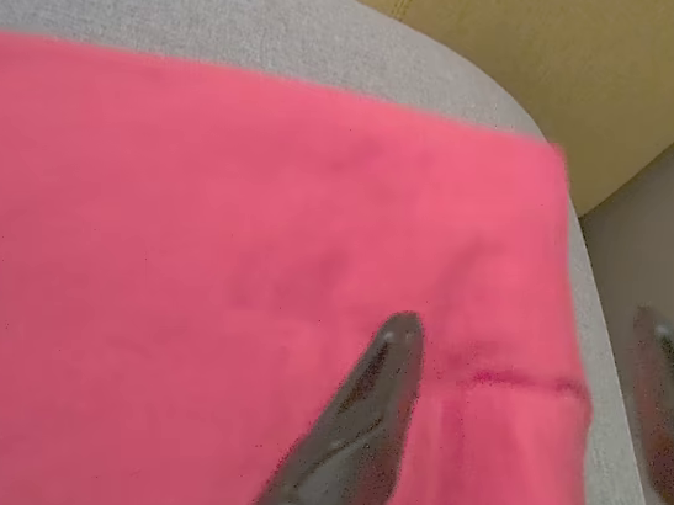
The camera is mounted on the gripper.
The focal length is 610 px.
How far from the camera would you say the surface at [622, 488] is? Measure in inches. 9.2 in
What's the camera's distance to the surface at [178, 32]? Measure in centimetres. 26.8 cm
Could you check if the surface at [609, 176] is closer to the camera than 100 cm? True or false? True
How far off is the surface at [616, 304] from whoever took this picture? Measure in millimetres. 545 mm
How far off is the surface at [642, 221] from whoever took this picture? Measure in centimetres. 51.8 cm
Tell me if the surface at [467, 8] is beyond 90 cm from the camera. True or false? False
